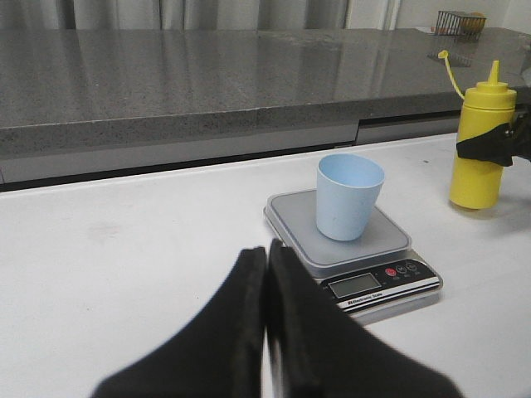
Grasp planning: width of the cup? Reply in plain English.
6.5 cm or so.
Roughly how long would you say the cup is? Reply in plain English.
Best guess, 10.3 cm.
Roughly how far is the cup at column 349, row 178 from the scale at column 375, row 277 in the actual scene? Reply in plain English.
About 11.9 cm, straight-line.
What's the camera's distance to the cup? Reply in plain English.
Somewhere near 49.3 cm.
